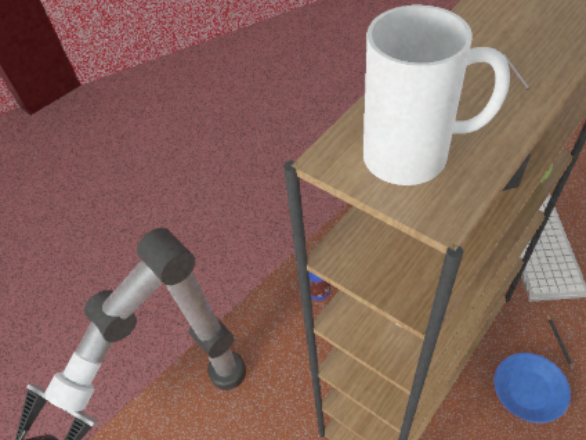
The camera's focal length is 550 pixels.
Give the depth of the mug at (420, 92) relative to the camera. Give it in millimeters. No need to be exact. -> The camera is 371 millimetres from the mug at (420, 92).
Out of the plate at (532, 388) and the point at (451, 217), which is closer in? -> The point at (451, 217) is in front.
I'd like the distance from the camera to the point at (120, 316). Give it in millimeters. No need to be exact. -> Depth: 836 millimetres.
How do the point at (547, 244) and the point at (462, 29) compare, which is closer to the camera? -> The point at (462, 29) is closest.
Q: distance between the point at (120, 316) and the plate at (532, 388)? Give it in millimeters. No need to be exact. -> About 786 millimetres apart.
What's the camera depth reading for the point at (57, 219)? Give it in millimeters. No need to be exact. -> Roughly 2642 millimetres from the viewpoint.
